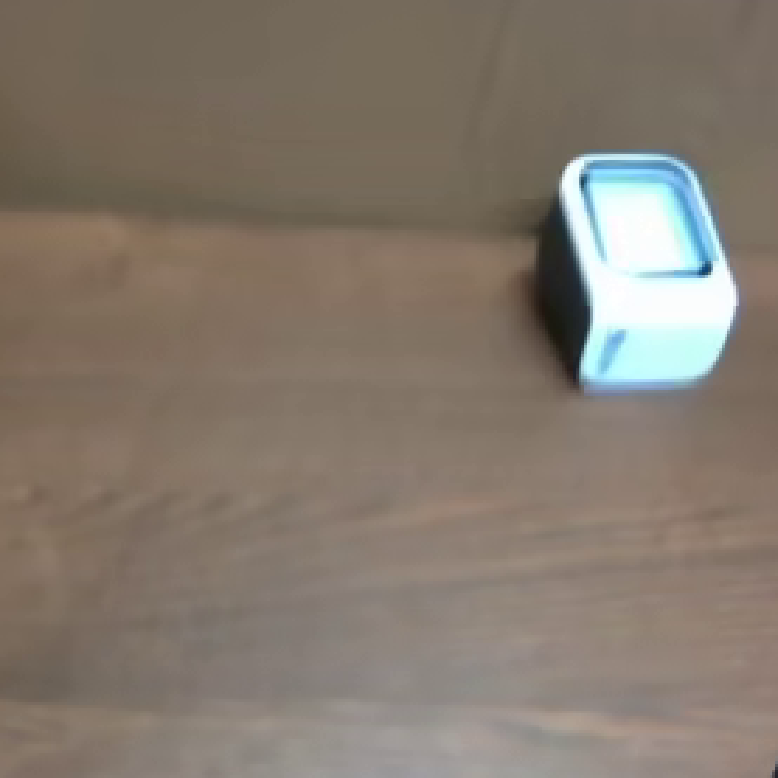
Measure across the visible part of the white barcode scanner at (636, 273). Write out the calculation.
True size ≈ 14.3 cm
Edges: (628, 155), (644, 388)
Size in the image = √((644 - 628)² + (388 - 155)²) = 234 px
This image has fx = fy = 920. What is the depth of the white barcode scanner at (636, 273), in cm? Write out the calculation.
Depth = focal length · true size / size in the image = 920 · 14.3 / 234 = 56.2 cm
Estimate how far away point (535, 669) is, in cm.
41.7
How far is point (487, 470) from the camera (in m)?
0.50
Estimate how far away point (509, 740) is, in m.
0.39
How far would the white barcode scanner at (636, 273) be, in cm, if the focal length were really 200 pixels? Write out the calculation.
Depth = focal length · true size / size in the image = 200 · 14.3 / 234 = 12.2 cm
